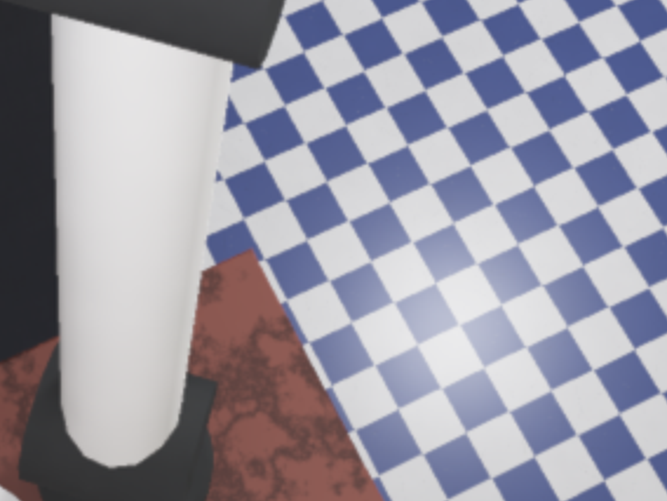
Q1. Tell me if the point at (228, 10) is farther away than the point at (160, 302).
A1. No.

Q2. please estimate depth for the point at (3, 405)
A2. 85 cm.

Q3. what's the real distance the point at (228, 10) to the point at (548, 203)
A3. 152 cm.

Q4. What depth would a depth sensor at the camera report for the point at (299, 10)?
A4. 192 cm.

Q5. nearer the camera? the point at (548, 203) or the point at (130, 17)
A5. The point at (130, 17).

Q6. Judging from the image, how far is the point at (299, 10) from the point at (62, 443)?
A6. 128 cm.

